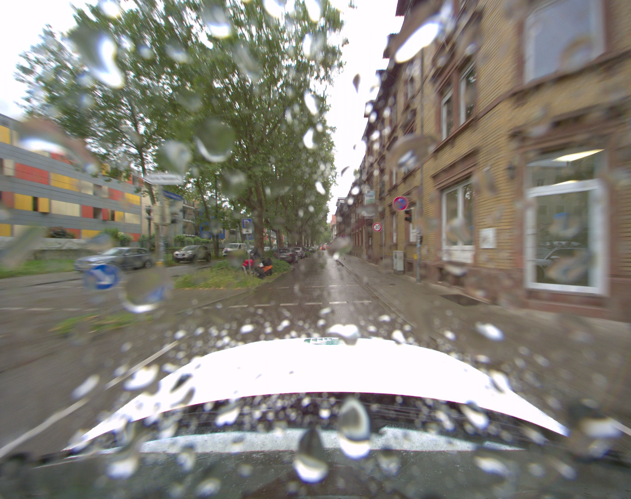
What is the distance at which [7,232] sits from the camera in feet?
67.3

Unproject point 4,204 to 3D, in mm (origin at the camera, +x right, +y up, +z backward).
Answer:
(-27836, 3762, -20846)

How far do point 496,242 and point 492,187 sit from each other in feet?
4.50

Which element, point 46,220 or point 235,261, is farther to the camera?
point 46,220

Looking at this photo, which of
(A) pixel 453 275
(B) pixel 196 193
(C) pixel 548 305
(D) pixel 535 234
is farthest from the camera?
(B) pixel 196 193

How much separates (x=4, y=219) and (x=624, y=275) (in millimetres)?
36692

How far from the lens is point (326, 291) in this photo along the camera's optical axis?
848 centimetres

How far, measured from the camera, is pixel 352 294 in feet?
26.1

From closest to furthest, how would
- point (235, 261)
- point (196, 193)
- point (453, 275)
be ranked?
1. point (453, 275)
2. point (196, 193)
3. point (235, 261)

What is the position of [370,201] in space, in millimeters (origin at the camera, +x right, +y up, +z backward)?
(4006, 3620, -18569)

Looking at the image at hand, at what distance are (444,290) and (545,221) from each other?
3057 millimetres

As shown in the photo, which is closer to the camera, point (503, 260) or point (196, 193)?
point (503, 260)

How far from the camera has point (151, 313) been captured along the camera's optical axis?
5.80 m

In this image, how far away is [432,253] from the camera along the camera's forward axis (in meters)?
9.07

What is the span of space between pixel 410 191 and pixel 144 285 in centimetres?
1059

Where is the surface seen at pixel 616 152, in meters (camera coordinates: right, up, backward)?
(5.31, 1.68, -4.23)

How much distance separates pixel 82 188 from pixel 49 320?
31872 millimetres

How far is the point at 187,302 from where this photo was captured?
625 centimetres

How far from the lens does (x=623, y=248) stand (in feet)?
14.4

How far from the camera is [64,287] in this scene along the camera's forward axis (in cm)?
511

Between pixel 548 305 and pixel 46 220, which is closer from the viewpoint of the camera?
pixel 548 305

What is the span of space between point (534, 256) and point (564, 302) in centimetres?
107

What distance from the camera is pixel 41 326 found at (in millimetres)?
4837
